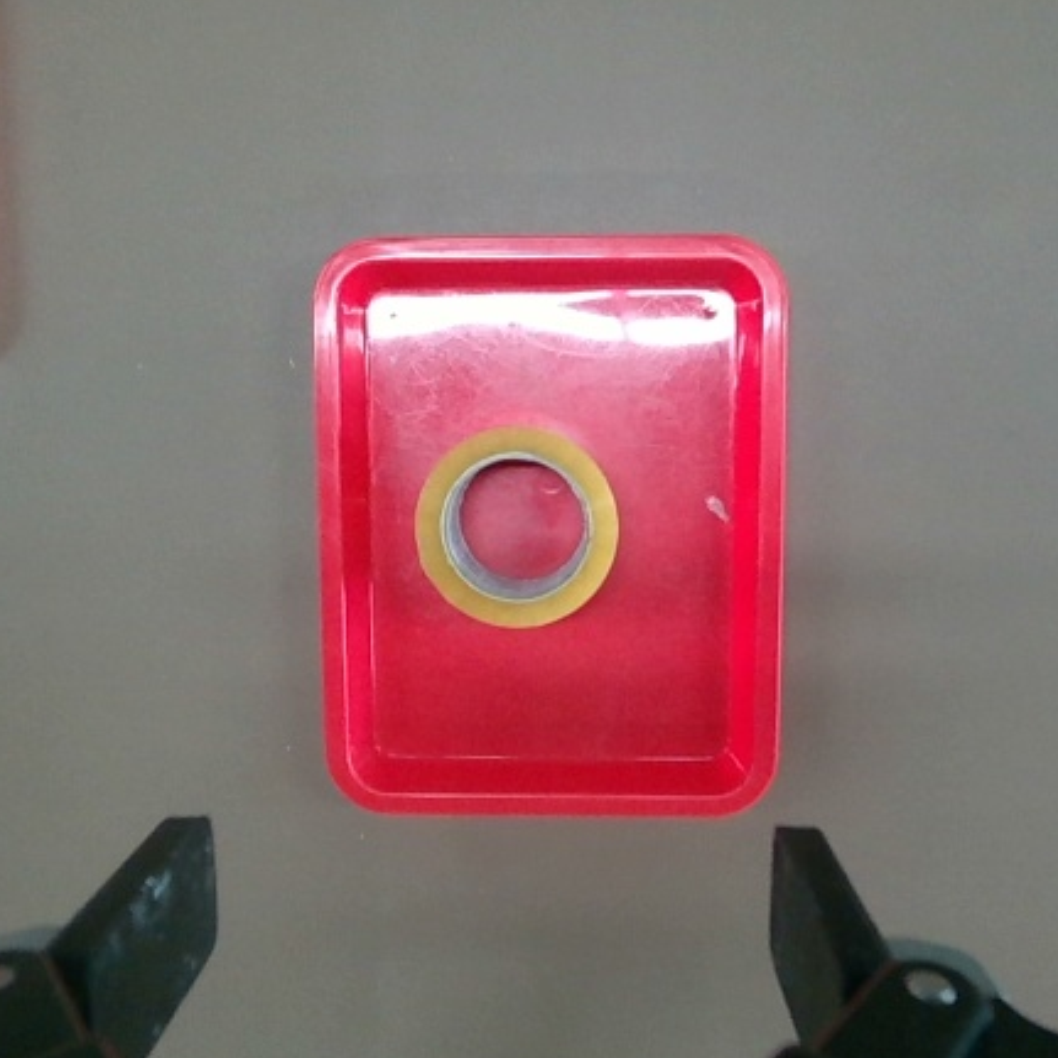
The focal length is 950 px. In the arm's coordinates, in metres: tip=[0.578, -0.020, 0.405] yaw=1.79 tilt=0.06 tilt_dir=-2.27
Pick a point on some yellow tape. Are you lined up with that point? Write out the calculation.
Yellow tape: pixel (504, 602)
Spot straight below the gripper: (565, 556)
Gap right in the picture ≈ -0.033 m
Gap up in the picture ≈ -0.020 m
Picture right, in the arm's axes = (cos(yaw), sin(yaw)) = (cos(1.79), sin(1.79)) = (-0.217, 0.976)
Picture up, in the arm's axes = (-sin(yaw), cos(yaw)) = (-0.976, -0.217)
Move = gap right * picture right + gap up * picture up = -0.033 * (-0.217, 0.976) + (-0.020) * (-0.976, -0.217) = (0.027, -0.028) m
Target = tip + move = (0.578, -0.020) + (0.027, -0.028) = (0.605, -0.048) m
Distance to move = sqrt(0.027^2 + (-0.028)^2) = 0.039 m
Lined up (within 0.02 m)? 0.039 >= 0.02, so no
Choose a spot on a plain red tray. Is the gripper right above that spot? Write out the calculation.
Plain red tray: pixel (624, 344)
Spot straight below the gripper: (565, 556)
Gap right in the picture ≈ 0.037 m
Gap up in the picture ≈ 0.125 m
Picture right, in the arm's axes = (cos(yaw), sin(yaw)) = (cos(1.79), sin(1.79)) = (-0.217, 0.976)
Picture up, in the arm's axes = (-sin(yaw), cos(yaw)) = (-0.976, -0.217)
Move = gap right * picture right + gap up * picture up = 0.037 * (-0.217, 0.976) + 0.125 * (-0.976, -0.217) = (-0.130, 0.009) m
Target = tip + move = (0.578, -0.020) + (-0.130, 0.009) = (0.448, -0.011) m
Distance to move = sqrt((-0.130)^2 + 0.009^2) = 0.130 m
Lined up (within 0.02 m)? 0.130 >= 0.02, so no
